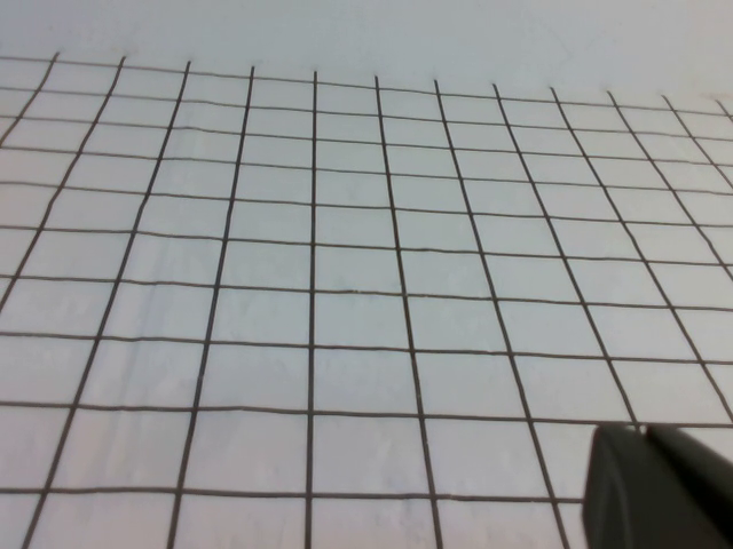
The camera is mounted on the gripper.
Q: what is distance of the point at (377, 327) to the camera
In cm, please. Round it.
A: 32 centimeters.
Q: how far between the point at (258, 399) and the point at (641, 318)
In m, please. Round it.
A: 0.20 meters.
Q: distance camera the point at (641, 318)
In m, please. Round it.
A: 0.35 meters.
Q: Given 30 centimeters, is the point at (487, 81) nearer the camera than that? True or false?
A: False.
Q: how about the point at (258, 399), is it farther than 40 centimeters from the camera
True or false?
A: False.
